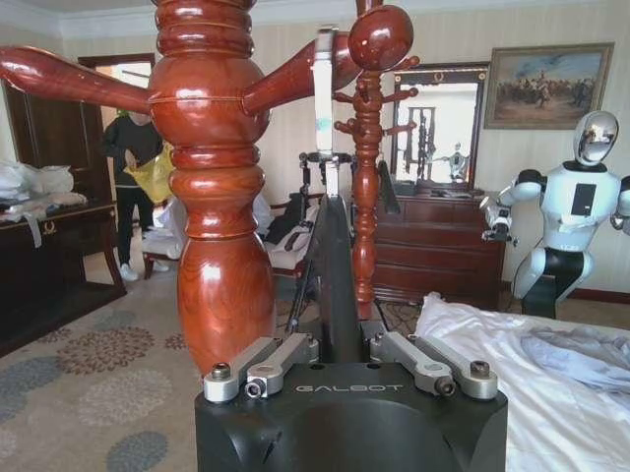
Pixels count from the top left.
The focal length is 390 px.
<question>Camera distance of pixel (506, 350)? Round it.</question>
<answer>135 cm</answer>
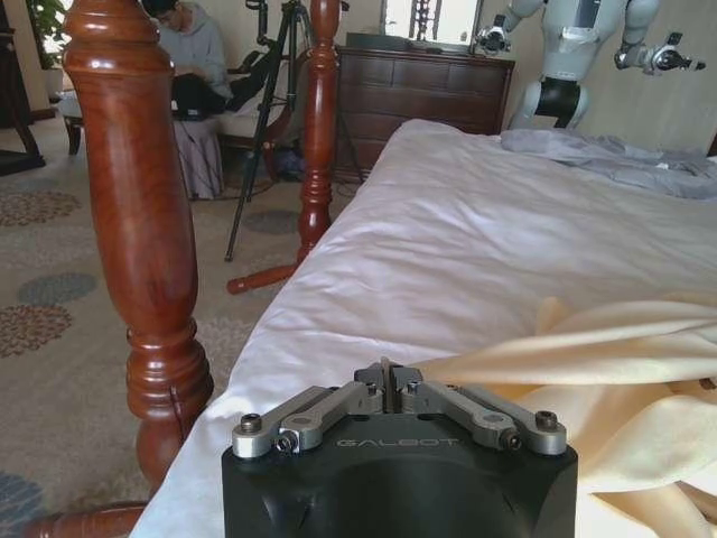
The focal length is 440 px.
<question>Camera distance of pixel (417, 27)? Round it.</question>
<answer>317 cm</answer>
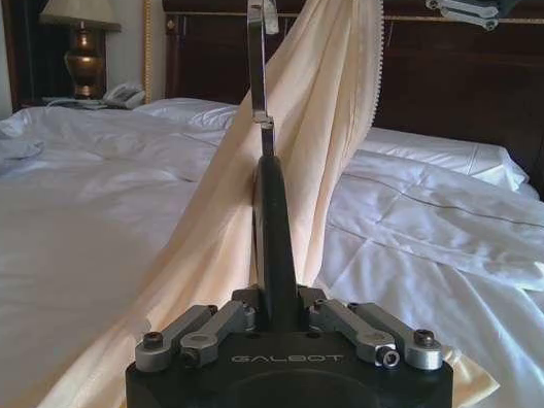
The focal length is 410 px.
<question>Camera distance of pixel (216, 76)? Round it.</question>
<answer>213 cm</answer>
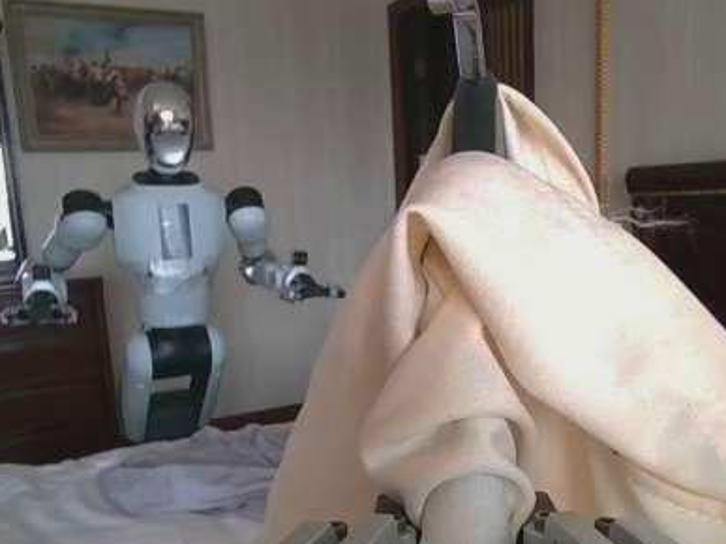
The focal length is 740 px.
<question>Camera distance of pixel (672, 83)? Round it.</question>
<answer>232 cm</answer>
